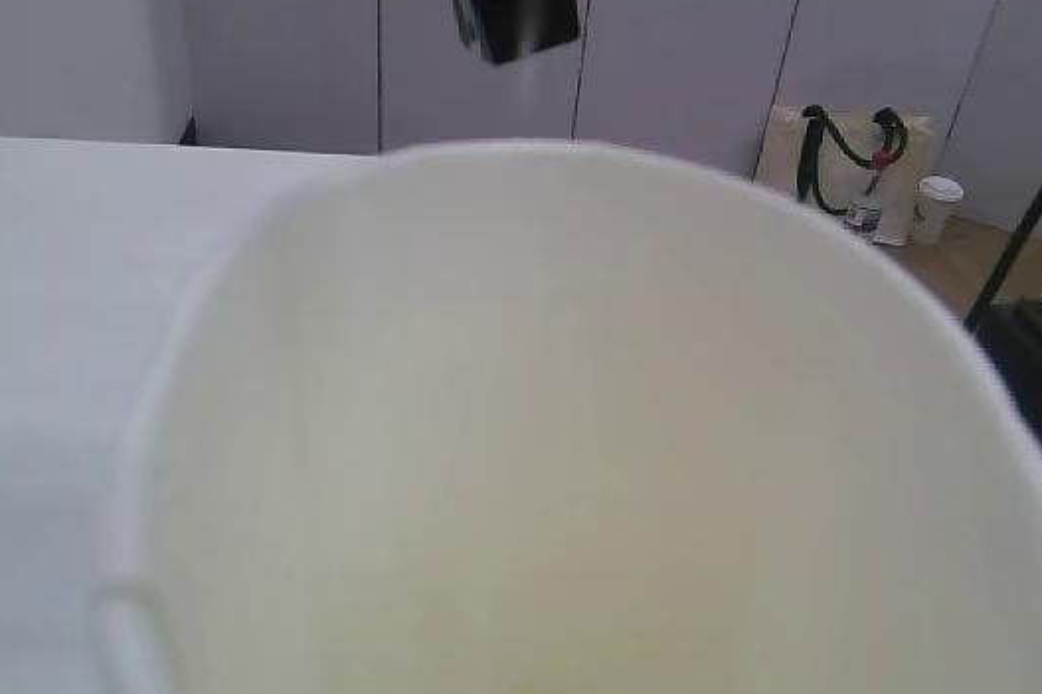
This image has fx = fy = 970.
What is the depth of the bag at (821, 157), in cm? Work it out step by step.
Physical size ≈ 40.2 cm
Edge pixels: (764, 141), (917, 184)
Apparent size = sqrt((917 - 764)^2 + (184 - 141)^2) = 159 px
Distance = focal length * physical size / apparent size = 970 * 40.2 / 159 = 245.2 cm
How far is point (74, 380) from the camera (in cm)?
31.3
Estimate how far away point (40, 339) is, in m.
0.330
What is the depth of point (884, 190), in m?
2.463
